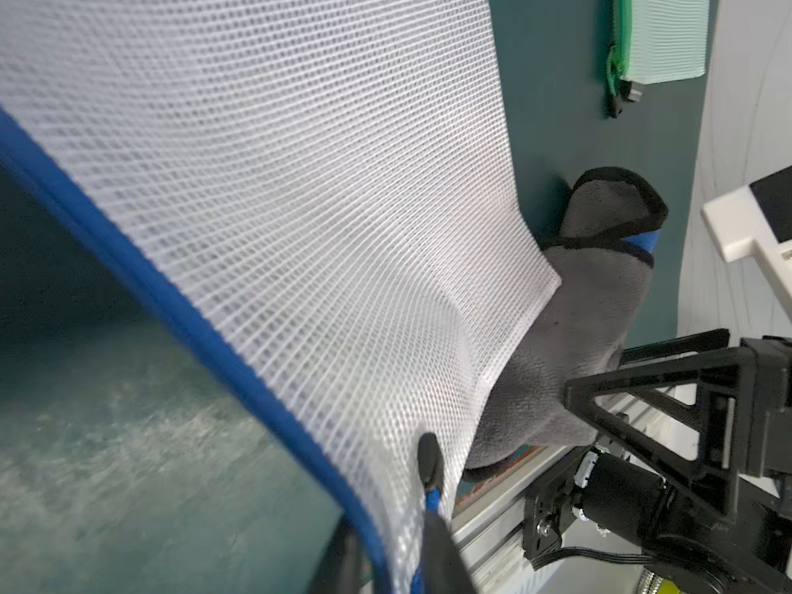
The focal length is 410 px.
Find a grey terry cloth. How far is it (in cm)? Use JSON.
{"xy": [572, 343], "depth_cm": 23.3}
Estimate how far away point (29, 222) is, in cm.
11.2
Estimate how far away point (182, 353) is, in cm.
14.4
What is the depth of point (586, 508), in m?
0.375
